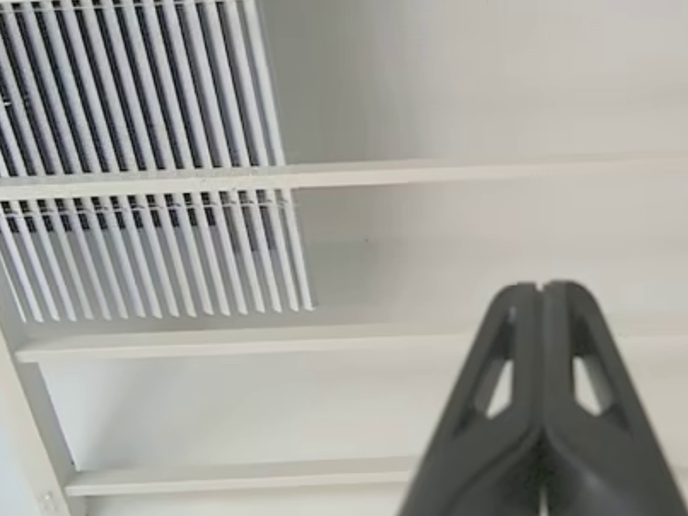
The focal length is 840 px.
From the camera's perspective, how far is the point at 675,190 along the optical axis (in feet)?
3.418

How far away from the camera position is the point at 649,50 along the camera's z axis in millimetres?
981

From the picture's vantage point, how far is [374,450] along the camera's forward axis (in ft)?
3.572

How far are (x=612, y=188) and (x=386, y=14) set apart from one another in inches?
14.25

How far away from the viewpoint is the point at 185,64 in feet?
2.876

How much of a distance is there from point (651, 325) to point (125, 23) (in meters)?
0.617

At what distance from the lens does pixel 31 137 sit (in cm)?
94.3

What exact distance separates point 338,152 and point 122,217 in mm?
286

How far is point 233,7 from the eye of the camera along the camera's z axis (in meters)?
0.834

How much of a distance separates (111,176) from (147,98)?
0.091 m

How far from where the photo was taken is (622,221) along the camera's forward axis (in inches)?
42.21

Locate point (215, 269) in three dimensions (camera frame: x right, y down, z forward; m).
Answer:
(-0.139, 0.012, 1.011)

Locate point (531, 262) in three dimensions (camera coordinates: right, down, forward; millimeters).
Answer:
(253, 6, 1100)

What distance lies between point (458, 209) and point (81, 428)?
0.567 metres

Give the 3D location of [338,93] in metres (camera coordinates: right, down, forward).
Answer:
(-0.001, -0.210, 1.083)

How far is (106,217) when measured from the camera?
3.247 feet

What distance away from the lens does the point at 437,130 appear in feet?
3.569

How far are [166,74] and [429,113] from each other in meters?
0.343
